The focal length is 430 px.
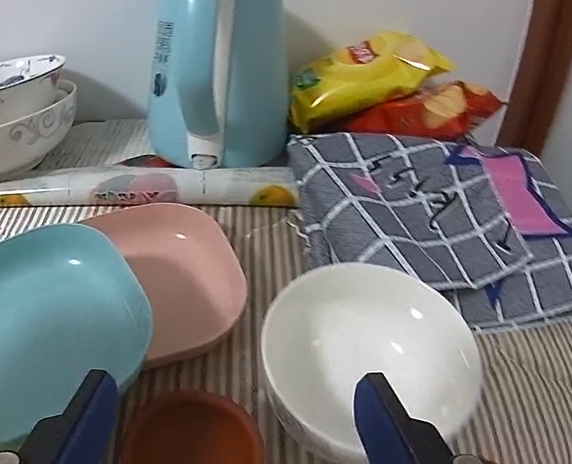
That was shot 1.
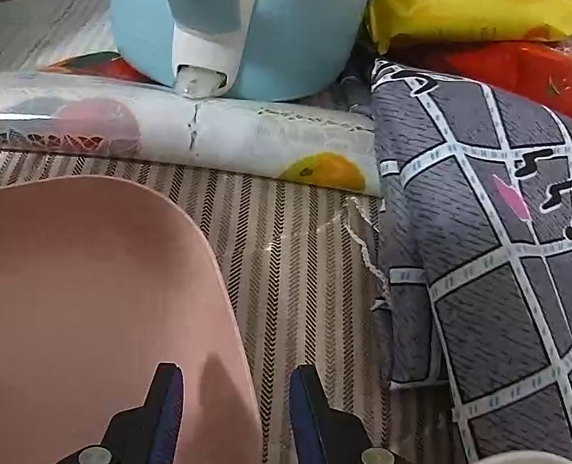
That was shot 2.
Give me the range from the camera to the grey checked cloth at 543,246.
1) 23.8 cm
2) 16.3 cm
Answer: 2)
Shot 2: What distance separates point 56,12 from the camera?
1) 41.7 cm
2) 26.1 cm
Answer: 2)
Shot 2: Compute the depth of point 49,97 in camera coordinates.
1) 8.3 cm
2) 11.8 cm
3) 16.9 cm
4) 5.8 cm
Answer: 3)
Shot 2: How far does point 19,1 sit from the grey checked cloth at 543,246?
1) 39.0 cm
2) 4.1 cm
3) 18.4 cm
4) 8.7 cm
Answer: 1)
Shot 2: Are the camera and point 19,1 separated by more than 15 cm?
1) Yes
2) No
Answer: 1)
